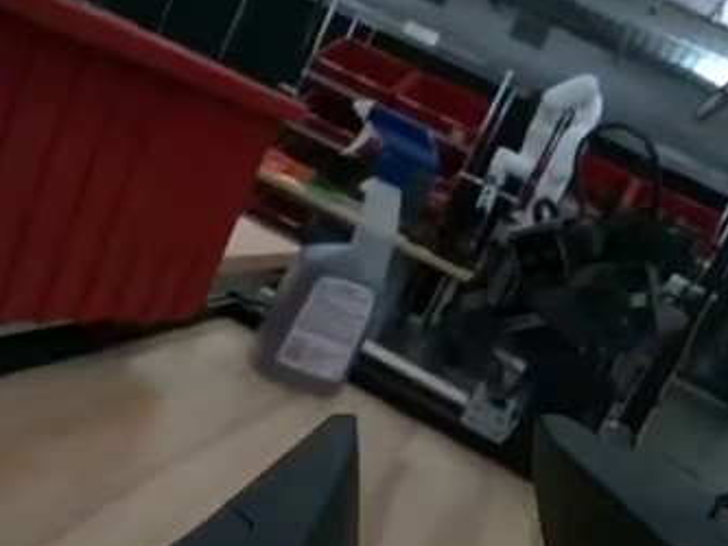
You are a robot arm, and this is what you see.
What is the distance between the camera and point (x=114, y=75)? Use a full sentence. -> The range from the camera to point (x=114, y=75) is 17.0 in.
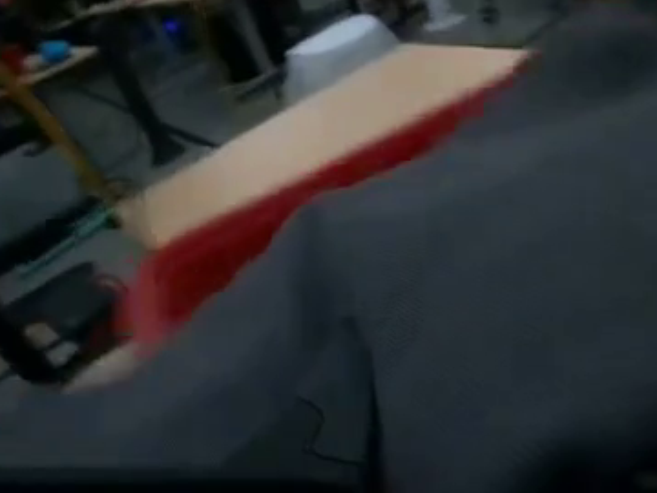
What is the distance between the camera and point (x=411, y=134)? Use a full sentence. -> The range from the camera to point (x=411, y=134) is 18.7 in.
